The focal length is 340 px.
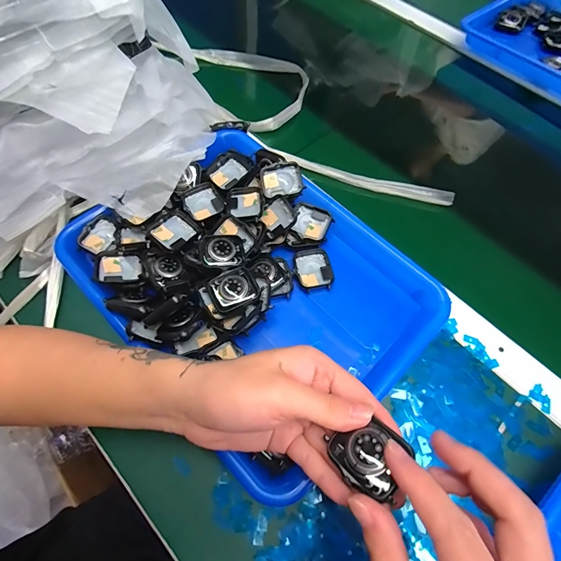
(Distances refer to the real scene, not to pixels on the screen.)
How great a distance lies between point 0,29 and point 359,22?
2.336 ft

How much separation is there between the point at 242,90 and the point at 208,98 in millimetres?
621

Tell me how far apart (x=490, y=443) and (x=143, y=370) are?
295 millimetres

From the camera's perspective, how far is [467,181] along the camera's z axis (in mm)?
1128

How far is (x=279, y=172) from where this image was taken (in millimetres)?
363

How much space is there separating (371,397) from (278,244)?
7.53 inches

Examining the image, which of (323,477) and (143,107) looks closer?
(323,477)

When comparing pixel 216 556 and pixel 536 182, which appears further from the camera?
pixel 536 182

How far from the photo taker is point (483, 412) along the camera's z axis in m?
0.305

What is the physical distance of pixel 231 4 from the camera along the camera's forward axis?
77.8 centimetres

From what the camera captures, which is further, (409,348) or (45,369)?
(409,348)

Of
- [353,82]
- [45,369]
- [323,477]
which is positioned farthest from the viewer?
[353,82]

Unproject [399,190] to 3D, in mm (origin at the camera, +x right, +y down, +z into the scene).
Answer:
(147, -111, 415)

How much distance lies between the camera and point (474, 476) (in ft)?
0.563

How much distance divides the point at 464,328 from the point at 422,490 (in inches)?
8.58

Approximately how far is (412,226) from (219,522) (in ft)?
1.223

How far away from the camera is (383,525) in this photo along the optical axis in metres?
0.172

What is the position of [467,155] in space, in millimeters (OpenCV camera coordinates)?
(555, -371, 999)

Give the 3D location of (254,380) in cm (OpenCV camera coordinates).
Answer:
(-1.5, 5.9, 19.8)

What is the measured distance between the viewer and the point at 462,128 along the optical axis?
100.0cm

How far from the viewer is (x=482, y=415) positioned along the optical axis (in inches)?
11.94

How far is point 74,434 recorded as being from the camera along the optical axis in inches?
29.83

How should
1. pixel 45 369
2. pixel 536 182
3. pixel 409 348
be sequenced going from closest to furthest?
1. pixel 45 369
2. pixel 409 348
3. pixel 536 182
